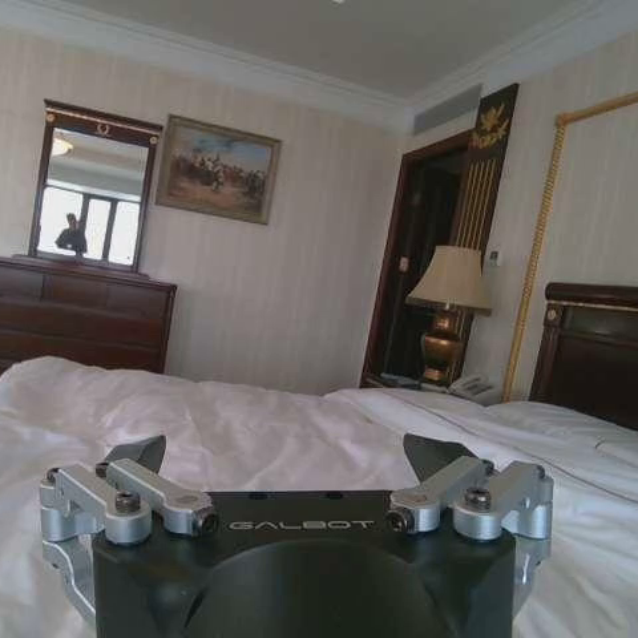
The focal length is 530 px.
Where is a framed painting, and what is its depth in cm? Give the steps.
Location: (218, 168)
Edge pixels: (161, 159), (273, 180)
Span in the image = √((273 − 161)² + (180 − 159)²) = 114 px
True span ≈ 78.5 cm
Distance = focal length × true span / span in the image = 530 × 78.5 / 114 = 365.0 cm
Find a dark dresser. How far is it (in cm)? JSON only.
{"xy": [67, 313], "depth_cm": 302.4}
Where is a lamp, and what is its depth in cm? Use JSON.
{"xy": [448, 310], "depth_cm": 273.5}
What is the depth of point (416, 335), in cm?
392.6
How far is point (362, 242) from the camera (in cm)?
392.6
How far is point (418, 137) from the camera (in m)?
3.73
